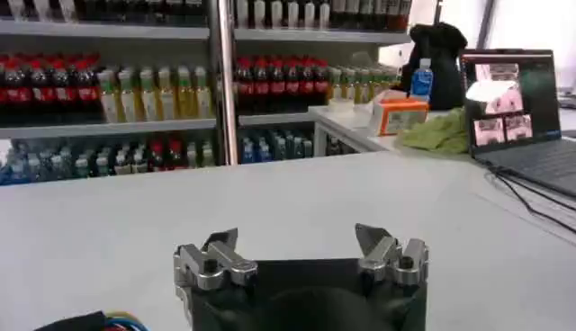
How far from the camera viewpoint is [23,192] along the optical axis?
48.7 cm

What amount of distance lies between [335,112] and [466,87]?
0.527 meters

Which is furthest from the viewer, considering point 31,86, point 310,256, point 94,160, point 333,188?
point 94,160

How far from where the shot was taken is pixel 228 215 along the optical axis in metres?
0.434

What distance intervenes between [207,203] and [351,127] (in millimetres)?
612

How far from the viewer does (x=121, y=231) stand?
390 mm

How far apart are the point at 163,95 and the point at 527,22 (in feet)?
9.154

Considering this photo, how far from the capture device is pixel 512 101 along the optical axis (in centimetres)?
72.4

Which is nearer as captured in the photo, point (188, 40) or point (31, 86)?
point (31, 86)

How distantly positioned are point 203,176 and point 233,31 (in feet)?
2.554

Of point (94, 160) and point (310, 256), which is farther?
point (94, 160)

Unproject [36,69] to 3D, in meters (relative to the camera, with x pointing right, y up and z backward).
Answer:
(-0.932, 0.369, -1.076)

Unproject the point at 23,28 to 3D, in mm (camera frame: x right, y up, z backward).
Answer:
(-917, 488, -1013)

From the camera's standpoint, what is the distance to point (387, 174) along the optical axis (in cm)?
58.8

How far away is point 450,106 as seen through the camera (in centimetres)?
121.7

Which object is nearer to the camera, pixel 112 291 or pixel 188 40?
pixel 112 291

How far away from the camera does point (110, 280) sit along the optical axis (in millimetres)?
309

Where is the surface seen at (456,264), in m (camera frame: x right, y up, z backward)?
(0.191, -0.109, -0.343)

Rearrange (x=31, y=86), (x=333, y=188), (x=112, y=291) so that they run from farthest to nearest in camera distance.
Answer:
(x=31, y=86), (x=333, y=188), (x=112, y=291)

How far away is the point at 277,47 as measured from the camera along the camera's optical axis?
61.85 inches

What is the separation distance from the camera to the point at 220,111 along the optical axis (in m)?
1.193

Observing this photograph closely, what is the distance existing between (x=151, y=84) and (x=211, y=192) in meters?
0.911

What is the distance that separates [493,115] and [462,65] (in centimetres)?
14.4
